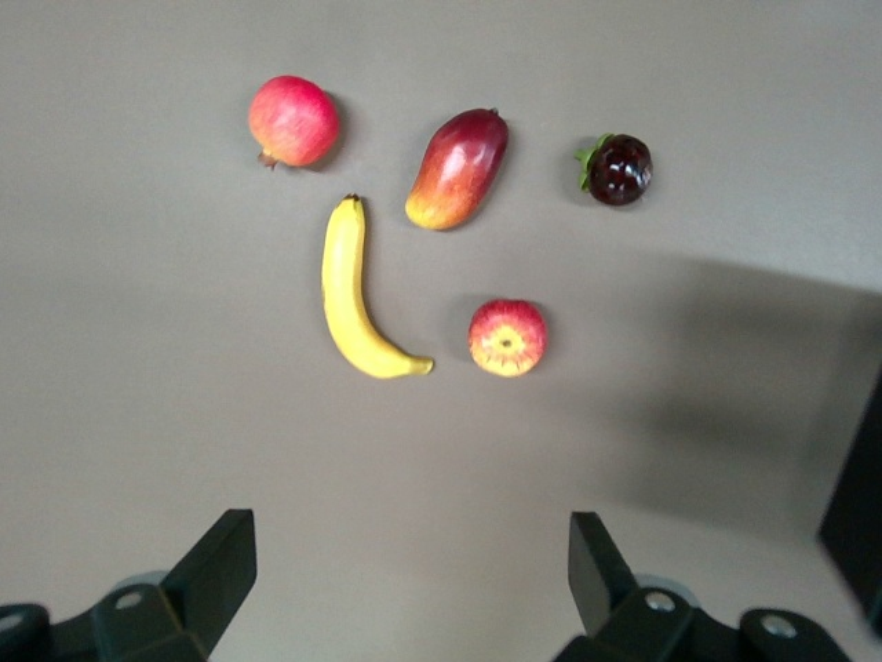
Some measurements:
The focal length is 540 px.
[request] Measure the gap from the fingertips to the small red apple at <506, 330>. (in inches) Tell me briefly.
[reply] About 13.1 inches from the small red apple at <506, 330>.
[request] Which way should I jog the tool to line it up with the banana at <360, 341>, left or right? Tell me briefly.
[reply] Left, judging by the image.
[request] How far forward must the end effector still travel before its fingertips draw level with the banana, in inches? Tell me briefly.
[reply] Roughly 14.6 inches.
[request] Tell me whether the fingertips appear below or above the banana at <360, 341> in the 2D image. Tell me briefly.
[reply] The fingertips appear below the banana at <360, 341> in the 2D image.
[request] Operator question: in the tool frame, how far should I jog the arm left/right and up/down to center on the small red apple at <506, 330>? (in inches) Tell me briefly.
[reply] It's 2.6 inches to the right and 1.6 inches up.
